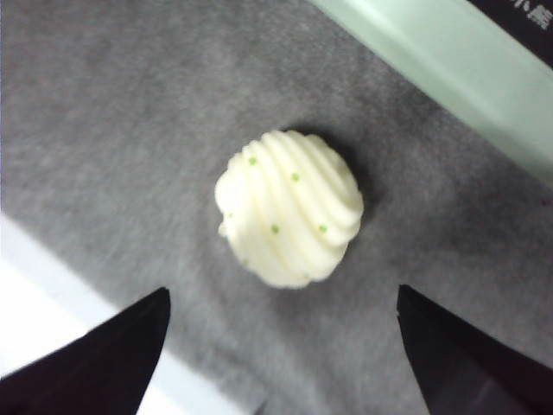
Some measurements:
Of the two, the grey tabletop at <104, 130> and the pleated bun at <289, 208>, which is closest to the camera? pleated bun
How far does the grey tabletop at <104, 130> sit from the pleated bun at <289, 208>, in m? 0.093
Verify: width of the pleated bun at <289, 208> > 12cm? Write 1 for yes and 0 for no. 0
